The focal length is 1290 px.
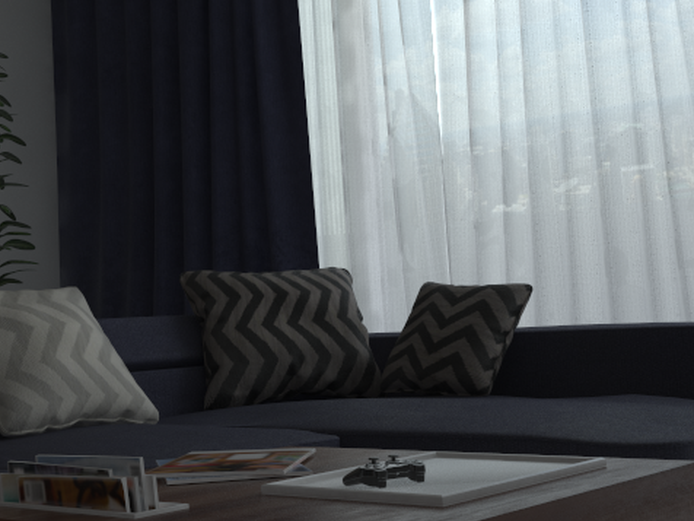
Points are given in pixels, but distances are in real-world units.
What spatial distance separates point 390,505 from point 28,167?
15.5ft

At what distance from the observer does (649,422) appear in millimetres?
2992

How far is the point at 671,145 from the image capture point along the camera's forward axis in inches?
165

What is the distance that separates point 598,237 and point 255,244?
4.99 ft

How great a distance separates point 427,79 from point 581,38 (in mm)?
632

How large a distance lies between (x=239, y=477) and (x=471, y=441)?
1.11 m

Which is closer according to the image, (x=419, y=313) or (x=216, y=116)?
(x=419, y=313)

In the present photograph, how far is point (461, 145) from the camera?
479 cm

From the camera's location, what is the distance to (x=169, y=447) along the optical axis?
2.87 meters

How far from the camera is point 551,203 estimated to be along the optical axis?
14.9ft

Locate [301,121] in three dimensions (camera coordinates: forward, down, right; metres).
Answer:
(5.18, -0.56, -0.19)

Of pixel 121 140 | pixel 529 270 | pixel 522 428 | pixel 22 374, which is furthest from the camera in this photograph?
pixel 121 140

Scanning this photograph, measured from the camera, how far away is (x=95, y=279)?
19.7 ft

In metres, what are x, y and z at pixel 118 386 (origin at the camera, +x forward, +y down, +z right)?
(3.42, 0.33, -0.60)

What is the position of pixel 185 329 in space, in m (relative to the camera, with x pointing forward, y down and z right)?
(4.08, 0.21, -0.51)

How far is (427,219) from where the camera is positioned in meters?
4.86

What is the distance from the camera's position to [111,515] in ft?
5.38

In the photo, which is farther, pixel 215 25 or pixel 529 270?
pixel 215 25

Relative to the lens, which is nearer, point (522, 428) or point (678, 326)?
point (522, 428)

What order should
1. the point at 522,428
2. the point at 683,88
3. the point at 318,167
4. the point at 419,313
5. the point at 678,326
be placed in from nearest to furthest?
the point at 522,428
the point at 678,326
the point at 419,313
the point at 683,88
the point at 318,167

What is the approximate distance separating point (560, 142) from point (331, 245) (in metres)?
1.10

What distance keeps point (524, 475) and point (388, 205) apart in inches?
127

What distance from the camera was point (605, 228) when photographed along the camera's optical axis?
435 cm
